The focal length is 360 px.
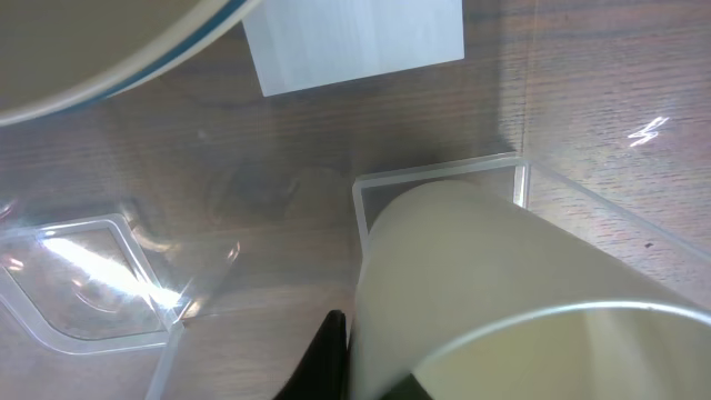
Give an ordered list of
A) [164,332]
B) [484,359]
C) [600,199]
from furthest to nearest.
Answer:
[164,332] → [600,199] → [484,359]

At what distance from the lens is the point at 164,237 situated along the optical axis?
162 mm

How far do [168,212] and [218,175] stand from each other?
31 mm

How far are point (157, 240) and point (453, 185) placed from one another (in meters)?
0.134

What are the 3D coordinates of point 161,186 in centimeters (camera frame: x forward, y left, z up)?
(15.0, 8.2, 0.6)

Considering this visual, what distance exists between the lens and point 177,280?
17.4cm

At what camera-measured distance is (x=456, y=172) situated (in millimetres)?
150

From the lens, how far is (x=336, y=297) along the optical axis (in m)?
0.181

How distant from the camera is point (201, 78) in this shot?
5.12 inches

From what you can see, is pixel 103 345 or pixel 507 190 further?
pixel 103 345

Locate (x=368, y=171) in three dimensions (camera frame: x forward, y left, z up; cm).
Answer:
(14.9, -0.5, 1.2)

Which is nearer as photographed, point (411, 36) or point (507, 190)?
point (411, 36)

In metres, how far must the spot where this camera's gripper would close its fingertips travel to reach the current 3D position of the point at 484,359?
0.046

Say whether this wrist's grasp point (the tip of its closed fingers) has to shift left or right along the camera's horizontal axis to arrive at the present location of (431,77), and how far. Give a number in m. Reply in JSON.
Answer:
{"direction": "right", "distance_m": 0.028}

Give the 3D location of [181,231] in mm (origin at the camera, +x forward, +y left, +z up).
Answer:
(161, 79, -14)

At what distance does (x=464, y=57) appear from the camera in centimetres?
12.9

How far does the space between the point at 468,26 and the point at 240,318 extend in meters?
0.169

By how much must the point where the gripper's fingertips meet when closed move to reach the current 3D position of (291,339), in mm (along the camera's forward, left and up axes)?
(99, 35, -41)

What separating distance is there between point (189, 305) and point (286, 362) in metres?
0.063

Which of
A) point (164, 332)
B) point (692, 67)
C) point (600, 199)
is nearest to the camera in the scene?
point (692, 67)

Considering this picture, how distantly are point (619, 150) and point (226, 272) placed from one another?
0.597 ft

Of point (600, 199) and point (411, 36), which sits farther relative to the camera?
point (600, 199)

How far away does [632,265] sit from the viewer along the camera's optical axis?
0.177m

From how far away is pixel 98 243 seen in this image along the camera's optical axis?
16.3 cm

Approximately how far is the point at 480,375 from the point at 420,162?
0.262 ft

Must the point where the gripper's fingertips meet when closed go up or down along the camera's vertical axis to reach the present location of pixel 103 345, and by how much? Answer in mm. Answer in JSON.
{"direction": "down", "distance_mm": 45}

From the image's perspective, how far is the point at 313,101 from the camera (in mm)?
135
